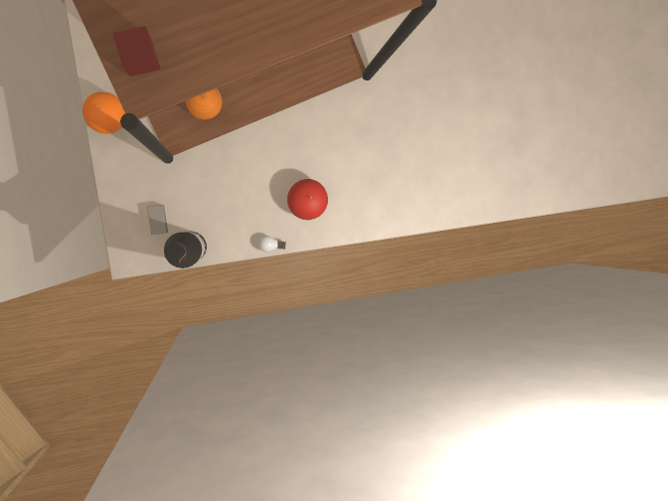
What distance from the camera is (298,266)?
1832 mm

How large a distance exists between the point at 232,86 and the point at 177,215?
0.877ft

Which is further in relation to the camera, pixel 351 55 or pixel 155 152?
pixel 351 55

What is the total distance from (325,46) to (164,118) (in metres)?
0.343

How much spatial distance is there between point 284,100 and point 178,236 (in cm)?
35.2

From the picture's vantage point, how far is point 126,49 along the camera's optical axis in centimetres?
54.4

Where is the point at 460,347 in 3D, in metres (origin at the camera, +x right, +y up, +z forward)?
(0.287, -0.220, 1.106)

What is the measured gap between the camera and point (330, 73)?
37.12 inches

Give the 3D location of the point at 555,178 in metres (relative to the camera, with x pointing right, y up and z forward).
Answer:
(0.473, 0.155, 1.055)

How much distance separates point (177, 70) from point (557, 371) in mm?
810

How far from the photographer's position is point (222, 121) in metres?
0.907

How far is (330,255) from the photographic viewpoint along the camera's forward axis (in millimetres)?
1855

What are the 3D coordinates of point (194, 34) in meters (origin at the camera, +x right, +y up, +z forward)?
(-0.176, 0.272, 0.594)

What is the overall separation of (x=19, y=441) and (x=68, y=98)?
1212 mm

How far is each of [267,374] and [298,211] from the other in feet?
1.356

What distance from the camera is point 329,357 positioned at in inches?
45.44

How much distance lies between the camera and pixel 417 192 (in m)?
0.997

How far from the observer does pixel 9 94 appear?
1009mm

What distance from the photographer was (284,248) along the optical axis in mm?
928

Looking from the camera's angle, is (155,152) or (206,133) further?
(206,133)
